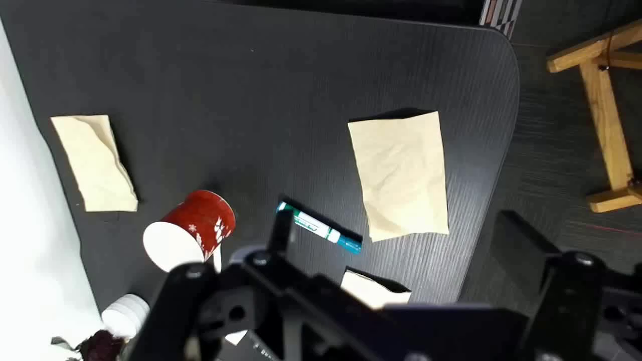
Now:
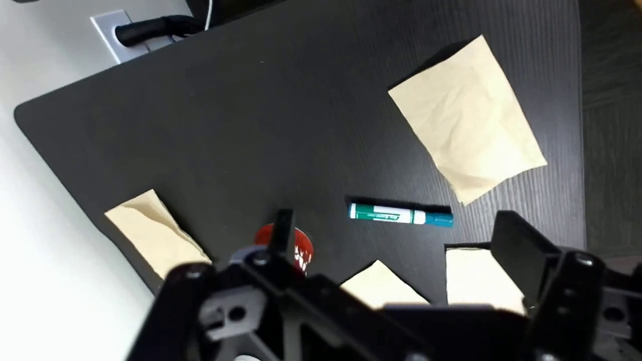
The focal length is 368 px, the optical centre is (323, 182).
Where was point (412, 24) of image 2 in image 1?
[387, 78]
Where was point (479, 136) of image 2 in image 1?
[406, 190]
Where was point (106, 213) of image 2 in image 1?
[53, 119]
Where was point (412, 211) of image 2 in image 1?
[330, 229]
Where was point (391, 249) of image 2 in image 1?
[302, 253]
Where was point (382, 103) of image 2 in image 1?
[340, 130]
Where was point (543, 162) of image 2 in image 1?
[447, 232]
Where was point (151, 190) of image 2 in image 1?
[105, 116]
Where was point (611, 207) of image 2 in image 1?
[509, 286]
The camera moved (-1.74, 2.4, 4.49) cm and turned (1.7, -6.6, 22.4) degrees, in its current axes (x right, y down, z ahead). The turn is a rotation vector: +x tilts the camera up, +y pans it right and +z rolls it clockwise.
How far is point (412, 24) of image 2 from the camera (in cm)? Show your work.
Match in image 1: (387, 78)
Lens distortion: small
With the camera's turn undone = (387, 78) rotated by (-1.7, 6.6, -22.4) degrees = (386, 63)
Shift in y = 63 - 24 = 39 px
Pixels from centre = 63 - 182 = -119 px
Depth = (focal length × move down - pixels from centre × move ahead) / shift = (368 × 2.4 - (-119) × 4.49) / 39 = (883.2 - (-534.31)) / 39 = 1417.51 / 39 = 36.3 cm
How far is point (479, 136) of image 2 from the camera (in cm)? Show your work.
Match in image 1: (406, 190)
Lens distortion: small
With the camera's turn undone = (406, 190) rotated by (-1.7, 6.6, -22.4) degrees = (450, 159)
Shift in x = 450 - 479 = -29 px
Pixels from centre = 450 - 323 = 127 px
Depth = (focal length × move right - pixels from centre × move ahead) / shift = (368 × (-1.74) - 127 × 4.49) / (-29) = (-640.32 - 570.23) / (-29) = -1210.55 / (-29) = 41.7 cm
